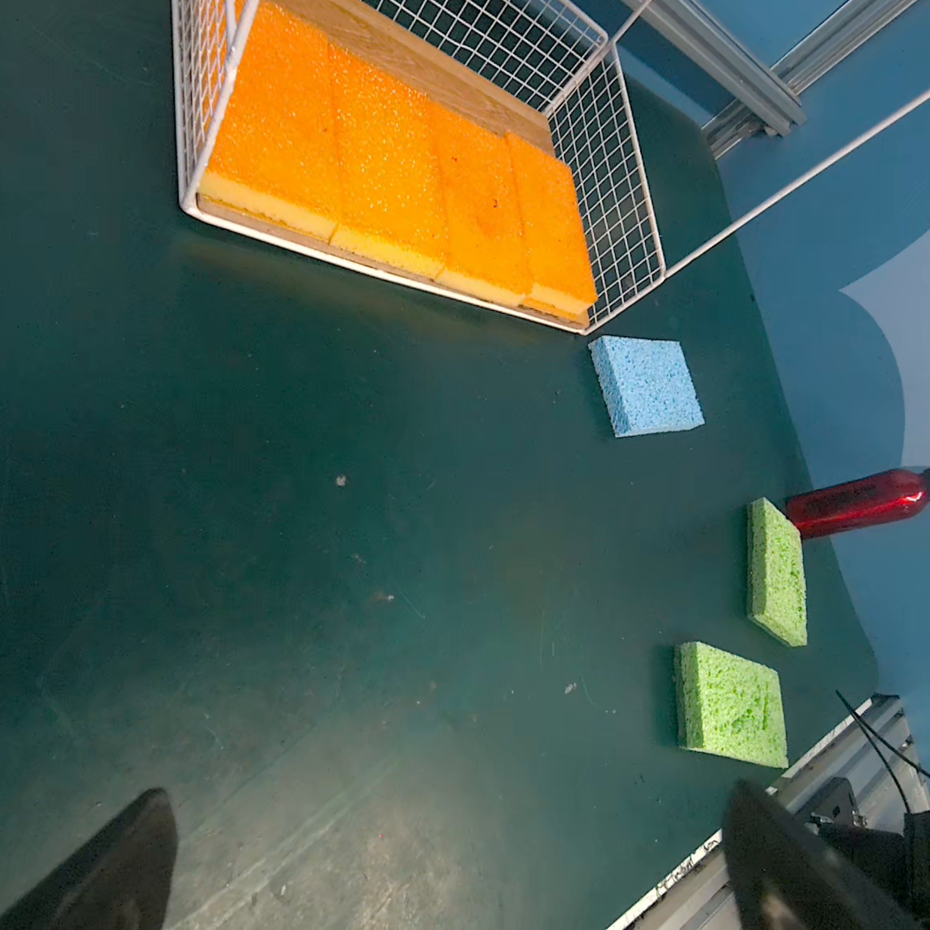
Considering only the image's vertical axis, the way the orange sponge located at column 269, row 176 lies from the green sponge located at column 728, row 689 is up.
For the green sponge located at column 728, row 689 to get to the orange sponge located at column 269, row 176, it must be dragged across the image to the left.
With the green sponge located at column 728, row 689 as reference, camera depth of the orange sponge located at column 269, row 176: closer.
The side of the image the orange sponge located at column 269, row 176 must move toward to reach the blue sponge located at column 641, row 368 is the right.
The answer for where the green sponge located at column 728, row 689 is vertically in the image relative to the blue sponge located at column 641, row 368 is down.
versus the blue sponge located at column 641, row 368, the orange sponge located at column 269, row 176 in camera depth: closer
